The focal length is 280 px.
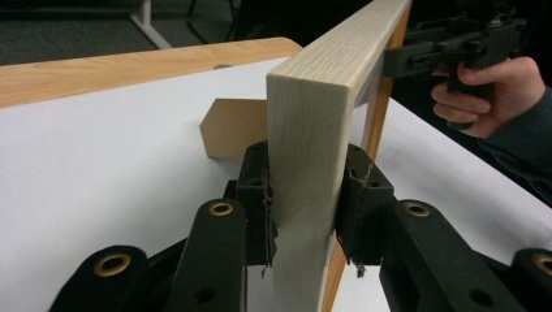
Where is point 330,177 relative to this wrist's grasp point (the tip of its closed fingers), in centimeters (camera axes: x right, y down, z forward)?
(0.5, -0.2, -3.4)

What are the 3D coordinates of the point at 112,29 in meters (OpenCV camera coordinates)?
(-0.890, -0.693, 1.525)

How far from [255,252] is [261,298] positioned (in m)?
0.154

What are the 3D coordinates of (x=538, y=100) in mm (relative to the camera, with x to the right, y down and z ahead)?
(249, -53, 267)

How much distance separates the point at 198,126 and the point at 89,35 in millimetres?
1512

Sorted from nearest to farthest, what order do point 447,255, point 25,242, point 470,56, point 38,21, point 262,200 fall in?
1. point 447,255
2. point 262,200
3. point 25,242
4. point 470,56
5. point 38,21

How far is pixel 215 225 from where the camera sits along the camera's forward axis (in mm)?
65

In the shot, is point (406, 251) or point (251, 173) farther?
point (251, 173)

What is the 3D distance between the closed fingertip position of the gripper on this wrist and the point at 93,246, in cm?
17.3

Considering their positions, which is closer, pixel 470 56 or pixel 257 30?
pixel 470 56

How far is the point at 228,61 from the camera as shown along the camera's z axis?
1.581ft

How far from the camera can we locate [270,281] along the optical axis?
223 mm

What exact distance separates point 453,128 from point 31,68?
485 mm

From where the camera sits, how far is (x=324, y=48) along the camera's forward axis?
97 mm

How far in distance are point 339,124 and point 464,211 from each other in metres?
0.392

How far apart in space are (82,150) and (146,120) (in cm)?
6.9

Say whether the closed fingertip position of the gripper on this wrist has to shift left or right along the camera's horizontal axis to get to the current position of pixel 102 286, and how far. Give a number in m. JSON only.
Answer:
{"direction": "left", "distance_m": 0.041}

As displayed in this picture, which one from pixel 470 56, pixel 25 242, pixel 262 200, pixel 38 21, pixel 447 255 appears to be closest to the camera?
pixel 447 255

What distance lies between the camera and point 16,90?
0.966 ft

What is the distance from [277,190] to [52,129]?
0.264 metres

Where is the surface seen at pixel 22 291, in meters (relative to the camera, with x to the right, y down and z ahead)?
(-0.153, 0.082, 0.170)

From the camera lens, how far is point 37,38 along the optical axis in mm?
1276

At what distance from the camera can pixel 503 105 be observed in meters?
0.276

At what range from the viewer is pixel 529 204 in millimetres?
439

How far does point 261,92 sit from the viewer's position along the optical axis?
412 millimetres

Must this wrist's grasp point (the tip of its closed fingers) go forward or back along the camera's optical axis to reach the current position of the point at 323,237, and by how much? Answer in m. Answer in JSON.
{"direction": "back", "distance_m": 0.025}

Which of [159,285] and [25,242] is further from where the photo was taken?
[25,242]
